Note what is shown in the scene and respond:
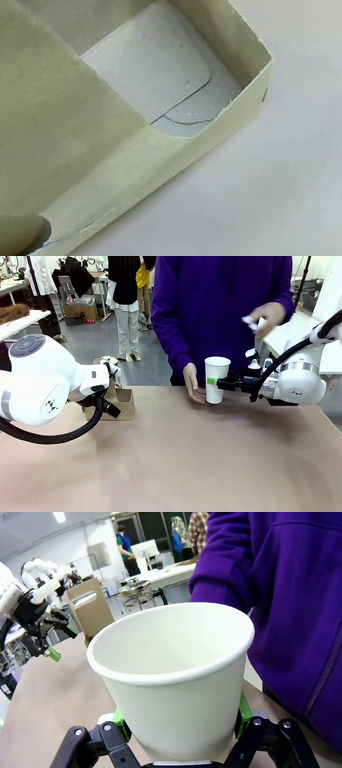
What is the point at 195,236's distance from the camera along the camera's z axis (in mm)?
236

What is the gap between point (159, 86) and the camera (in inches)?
9.92

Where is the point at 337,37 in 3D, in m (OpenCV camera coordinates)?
(0.088, -0.050, 0.242)

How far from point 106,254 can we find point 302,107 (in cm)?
12.7

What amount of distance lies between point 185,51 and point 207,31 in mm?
22

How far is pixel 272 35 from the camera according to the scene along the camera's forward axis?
0.25 m

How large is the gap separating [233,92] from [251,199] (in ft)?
0.18

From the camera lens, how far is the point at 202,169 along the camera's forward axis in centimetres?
24.1

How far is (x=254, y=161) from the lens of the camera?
0.24m

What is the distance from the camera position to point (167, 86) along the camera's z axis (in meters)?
0.25

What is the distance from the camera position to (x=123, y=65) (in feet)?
0.84

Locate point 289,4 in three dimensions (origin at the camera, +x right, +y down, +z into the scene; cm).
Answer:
(6.4, -6.8, 24.9)

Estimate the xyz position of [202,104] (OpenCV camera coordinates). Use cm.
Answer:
(1.6, -1.2, 24.7)

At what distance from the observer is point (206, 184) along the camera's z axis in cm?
23.9

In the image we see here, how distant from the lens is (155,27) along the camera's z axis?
0.848 ft

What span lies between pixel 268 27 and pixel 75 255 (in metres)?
0.16
